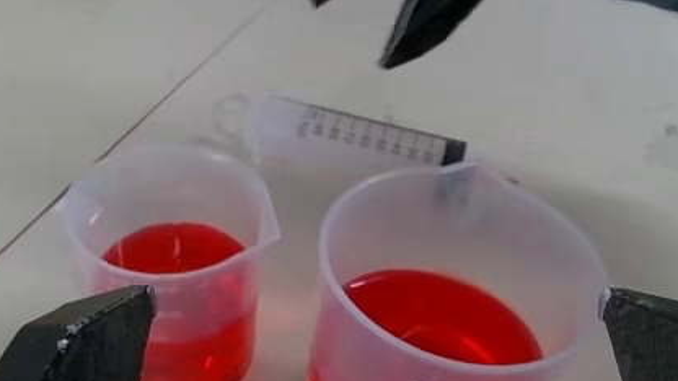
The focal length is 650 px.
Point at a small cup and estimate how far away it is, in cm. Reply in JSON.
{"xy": [171, 289], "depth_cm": 21.6}
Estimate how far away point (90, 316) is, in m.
0.080
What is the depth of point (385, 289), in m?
0.255
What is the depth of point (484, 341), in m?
0.249
